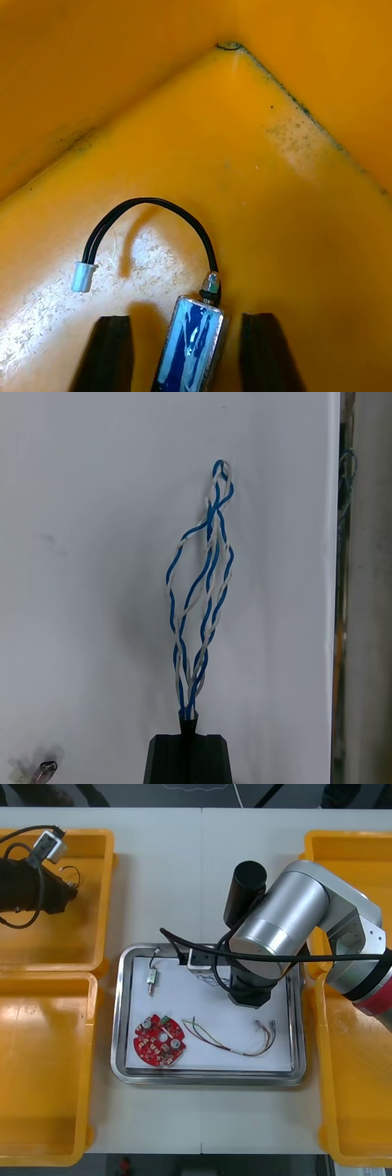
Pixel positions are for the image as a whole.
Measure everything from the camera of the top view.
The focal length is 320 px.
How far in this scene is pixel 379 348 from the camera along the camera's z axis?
0.111m

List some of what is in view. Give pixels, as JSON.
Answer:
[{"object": "black cable", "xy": [163, 205]}]

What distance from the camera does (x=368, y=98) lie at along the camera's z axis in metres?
0.099

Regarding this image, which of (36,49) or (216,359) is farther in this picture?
(216,359)

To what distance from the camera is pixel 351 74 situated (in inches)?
3.87

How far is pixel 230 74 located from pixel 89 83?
6.0cm

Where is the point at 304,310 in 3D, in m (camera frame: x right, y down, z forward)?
(0.038, 0.040, 0.115)

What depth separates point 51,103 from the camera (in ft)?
0.335

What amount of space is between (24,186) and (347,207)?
126mm

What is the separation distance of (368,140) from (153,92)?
3.32 inches

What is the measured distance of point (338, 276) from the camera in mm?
116

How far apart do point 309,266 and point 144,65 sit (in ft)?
0.312

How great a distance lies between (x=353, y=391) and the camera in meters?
0.109

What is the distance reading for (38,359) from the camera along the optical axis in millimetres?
114

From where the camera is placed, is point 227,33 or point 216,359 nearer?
point 216,359

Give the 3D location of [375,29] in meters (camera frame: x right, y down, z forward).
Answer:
(0.047, -0.044, 0.082)

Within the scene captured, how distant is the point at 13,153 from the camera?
109 mm

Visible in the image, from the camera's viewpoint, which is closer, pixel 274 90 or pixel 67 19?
pixel 67 19
